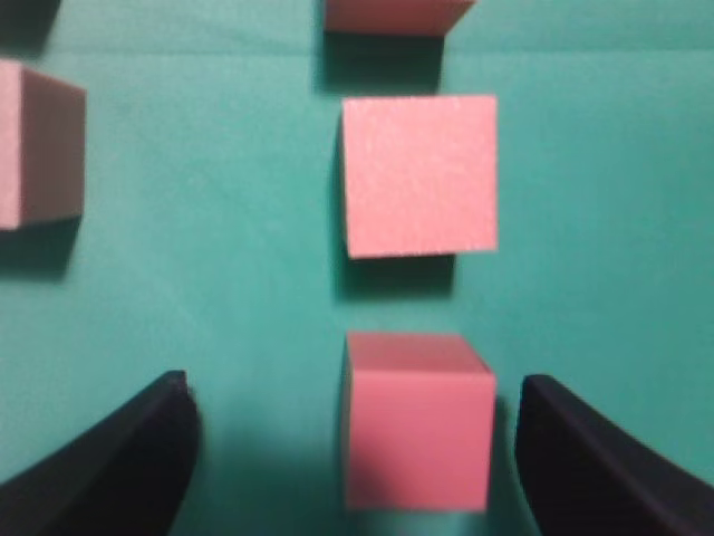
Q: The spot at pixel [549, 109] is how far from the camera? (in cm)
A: It's roughly 13.4 cm from the lens.
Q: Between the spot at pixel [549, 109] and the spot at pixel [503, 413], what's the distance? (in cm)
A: 7.8 cm
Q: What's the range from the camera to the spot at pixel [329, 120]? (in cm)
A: I'd estimate 13.0 cm.
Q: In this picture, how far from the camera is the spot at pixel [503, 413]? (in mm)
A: Estimated at 144 mm.
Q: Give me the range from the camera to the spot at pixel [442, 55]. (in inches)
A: Around 5.1 in.
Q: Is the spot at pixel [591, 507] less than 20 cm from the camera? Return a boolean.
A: true
